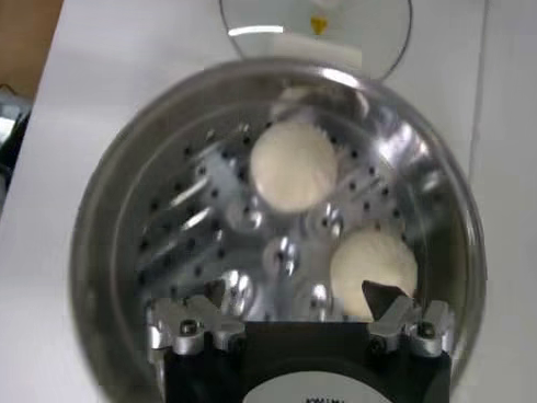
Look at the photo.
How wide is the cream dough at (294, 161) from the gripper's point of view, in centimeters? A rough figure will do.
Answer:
Around 8 cm across.
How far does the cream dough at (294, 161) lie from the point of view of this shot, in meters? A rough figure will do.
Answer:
Somewhere near 0.30 m.
